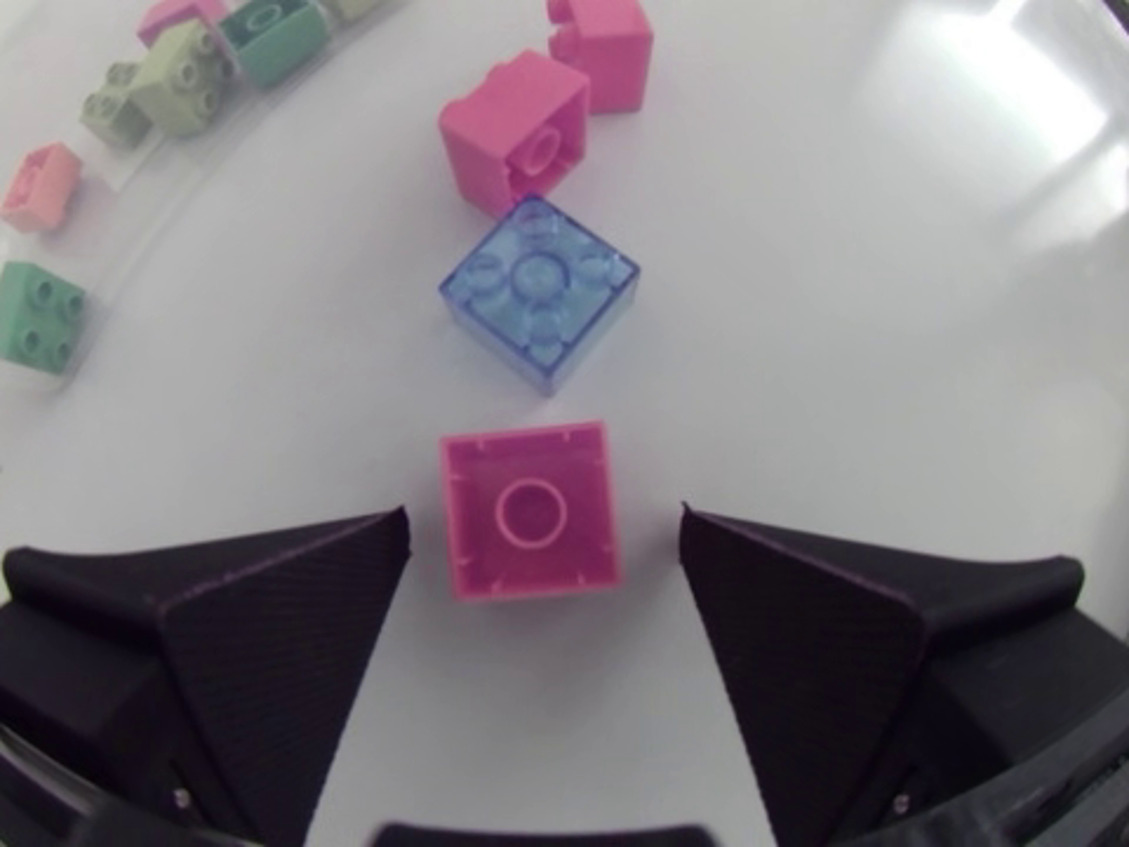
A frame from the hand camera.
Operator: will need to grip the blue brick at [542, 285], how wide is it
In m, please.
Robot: 0.032 meters
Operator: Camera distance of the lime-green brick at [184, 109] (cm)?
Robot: 13.8 centimeters
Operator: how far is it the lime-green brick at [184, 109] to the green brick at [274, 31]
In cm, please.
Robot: 4.4 centimeters
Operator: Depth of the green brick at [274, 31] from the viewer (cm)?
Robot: 12.9 centimeters
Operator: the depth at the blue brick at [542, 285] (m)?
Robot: 0.110 meters
